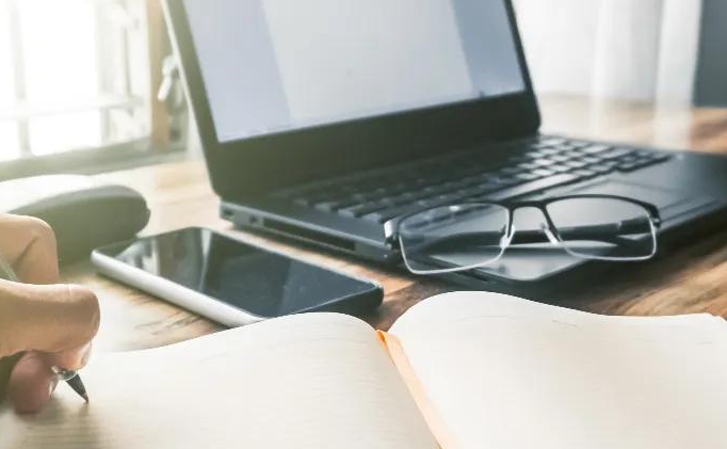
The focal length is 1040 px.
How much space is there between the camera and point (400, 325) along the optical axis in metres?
0.54

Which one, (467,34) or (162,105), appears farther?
(162,105)

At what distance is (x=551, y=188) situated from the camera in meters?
0.81

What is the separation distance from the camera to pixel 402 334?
0.53 meters

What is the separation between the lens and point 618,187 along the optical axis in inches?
33.2

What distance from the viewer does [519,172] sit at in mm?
883

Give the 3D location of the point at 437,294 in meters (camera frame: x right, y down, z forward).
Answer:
(0.04, 0.04, 0.60)

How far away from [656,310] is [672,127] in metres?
0.68

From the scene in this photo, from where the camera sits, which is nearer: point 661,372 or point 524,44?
point 661,372

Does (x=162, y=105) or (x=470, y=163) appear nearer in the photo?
(x=470, y=163)

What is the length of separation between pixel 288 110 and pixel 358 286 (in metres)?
0.27

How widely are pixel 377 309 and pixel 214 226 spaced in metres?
0.25

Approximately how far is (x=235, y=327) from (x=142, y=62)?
114 centimetres

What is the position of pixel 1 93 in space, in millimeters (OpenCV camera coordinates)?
(-577, -207, 1673)

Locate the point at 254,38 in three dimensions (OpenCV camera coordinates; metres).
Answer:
(-0.09, -0.15, 0.84)

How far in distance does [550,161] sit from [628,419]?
52 centimetres

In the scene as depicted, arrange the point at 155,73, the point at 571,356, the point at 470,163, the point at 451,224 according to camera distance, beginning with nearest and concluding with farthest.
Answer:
1. the point at 571,356
2. the point at 451,224
3. the point at 470,163
4. the point at 155,73

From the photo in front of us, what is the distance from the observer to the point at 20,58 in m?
1.65

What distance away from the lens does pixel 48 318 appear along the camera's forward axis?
454 mm

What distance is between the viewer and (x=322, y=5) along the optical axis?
902mm

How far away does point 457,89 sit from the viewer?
1013 millimetres

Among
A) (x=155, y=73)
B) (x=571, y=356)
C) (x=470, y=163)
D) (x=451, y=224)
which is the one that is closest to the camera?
(x=571, y=356)

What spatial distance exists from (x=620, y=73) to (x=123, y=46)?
783 millimetres
